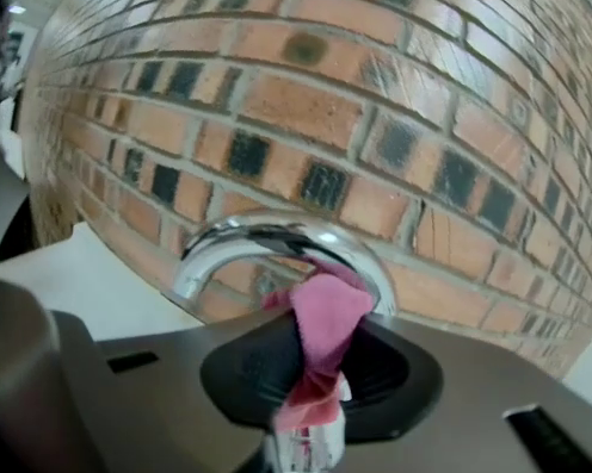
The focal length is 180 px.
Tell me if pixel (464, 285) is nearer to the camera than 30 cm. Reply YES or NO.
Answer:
YES.
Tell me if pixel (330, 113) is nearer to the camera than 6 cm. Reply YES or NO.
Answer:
NO.
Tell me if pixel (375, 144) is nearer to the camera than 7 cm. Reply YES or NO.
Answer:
NO.
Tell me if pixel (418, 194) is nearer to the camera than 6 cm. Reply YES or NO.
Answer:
NO.
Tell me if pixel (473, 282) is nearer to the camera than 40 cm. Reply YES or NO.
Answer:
YES.
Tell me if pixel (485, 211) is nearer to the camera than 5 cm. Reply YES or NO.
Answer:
NO.
